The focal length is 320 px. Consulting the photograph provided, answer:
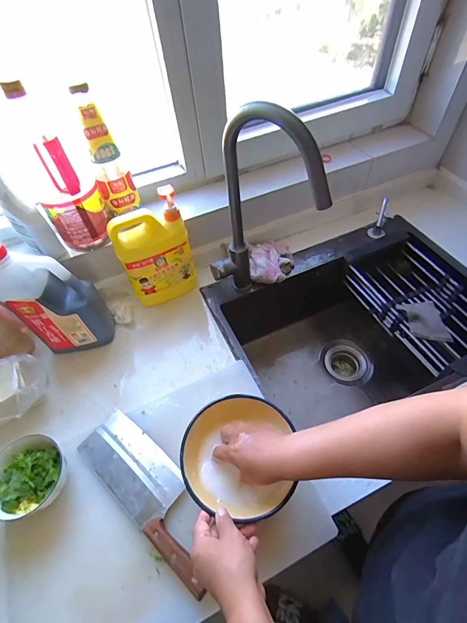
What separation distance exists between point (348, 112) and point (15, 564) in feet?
3.435

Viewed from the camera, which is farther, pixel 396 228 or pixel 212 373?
pixel 396 228

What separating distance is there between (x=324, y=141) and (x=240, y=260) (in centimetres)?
42.6

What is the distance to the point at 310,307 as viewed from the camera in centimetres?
92.5

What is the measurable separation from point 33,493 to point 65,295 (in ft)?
1.075

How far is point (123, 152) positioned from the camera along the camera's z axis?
0.786 meters

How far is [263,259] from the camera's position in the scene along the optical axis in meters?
0.781

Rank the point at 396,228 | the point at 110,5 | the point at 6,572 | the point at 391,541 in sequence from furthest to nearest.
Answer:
the point at 396,228, the point at 110,5, the point at 6,572, the point at 391,541

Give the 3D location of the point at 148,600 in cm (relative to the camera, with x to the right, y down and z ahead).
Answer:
(-11.6, 39.4, 44.0)

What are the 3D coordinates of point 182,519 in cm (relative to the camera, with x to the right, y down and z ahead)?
(-7.7, 31.2, 48.6)

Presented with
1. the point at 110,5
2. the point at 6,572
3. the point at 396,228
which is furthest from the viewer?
the point at 396,228

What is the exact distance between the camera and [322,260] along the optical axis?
0.818 metres

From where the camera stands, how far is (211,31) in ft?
1.936

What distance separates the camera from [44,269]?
1.838 feet

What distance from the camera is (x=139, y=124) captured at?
0.732m

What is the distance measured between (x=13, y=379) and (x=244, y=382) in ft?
1.338

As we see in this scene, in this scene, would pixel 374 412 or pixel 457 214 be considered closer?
pixel 374 412

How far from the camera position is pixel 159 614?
0.429 m

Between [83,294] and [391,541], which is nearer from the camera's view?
[391,541]

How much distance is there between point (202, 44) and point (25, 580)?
92.1cm

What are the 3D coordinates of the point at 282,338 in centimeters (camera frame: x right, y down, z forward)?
(13.9, 7.6, 92.8)

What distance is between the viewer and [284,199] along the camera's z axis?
783 mm

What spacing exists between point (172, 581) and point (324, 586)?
81.9 cm
